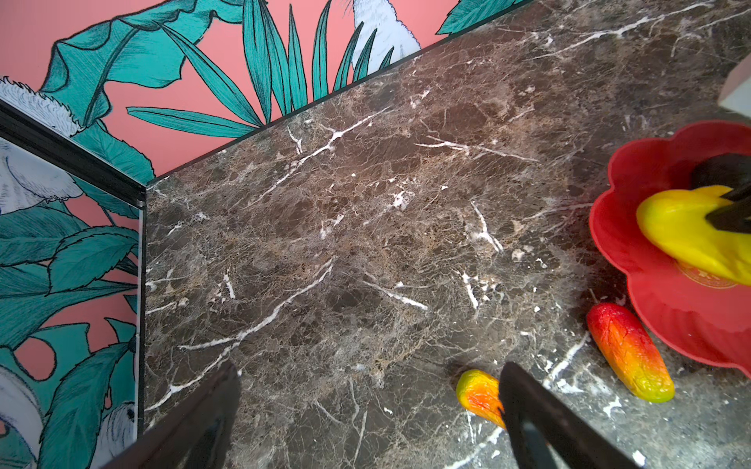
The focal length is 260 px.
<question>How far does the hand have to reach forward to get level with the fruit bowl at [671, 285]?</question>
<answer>5.9 in.</answer>
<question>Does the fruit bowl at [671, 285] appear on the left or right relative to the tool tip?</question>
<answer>Right.</answer>
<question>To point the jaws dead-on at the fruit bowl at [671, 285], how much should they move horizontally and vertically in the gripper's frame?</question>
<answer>Right 12.0 in, then down 3.2 in.</answer>
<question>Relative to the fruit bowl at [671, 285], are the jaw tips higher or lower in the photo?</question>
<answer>Lower.</answer>
